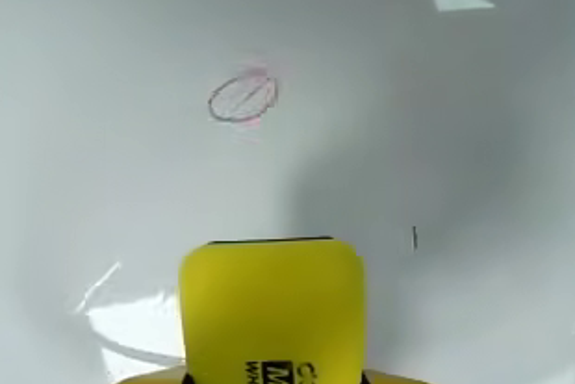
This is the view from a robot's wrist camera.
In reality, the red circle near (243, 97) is 3.4 cm wide.
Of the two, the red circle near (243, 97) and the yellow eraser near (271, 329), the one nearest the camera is the yellow eraser.
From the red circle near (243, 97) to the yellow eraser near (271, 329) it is 12.4 cm.
